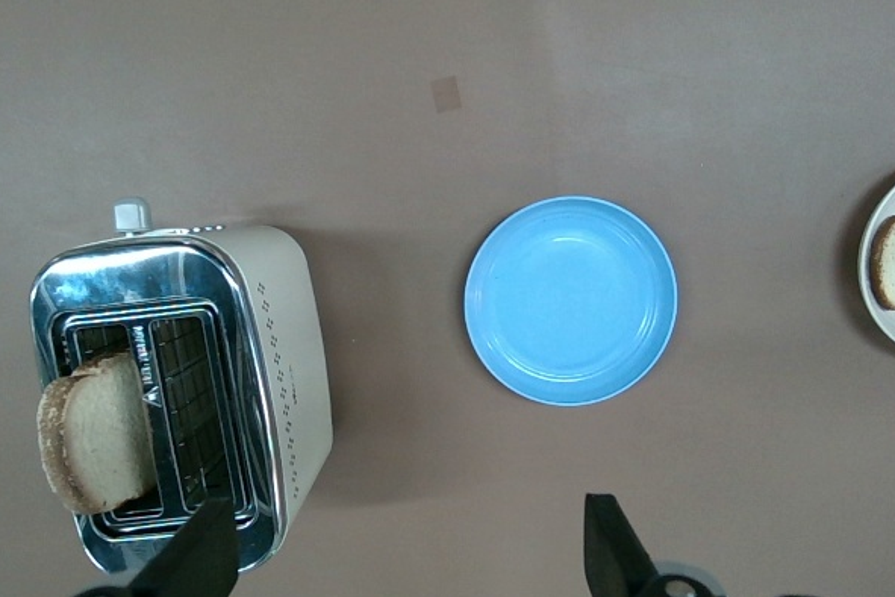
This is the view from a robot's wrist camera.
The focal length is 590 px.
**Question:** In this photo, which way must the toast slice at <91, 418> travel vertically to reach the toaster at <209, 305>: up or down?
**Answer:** up

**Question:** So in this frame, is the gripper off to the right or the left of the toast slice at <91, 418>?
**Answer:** right

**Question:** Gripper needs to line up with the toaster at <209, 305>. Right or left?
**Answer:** left

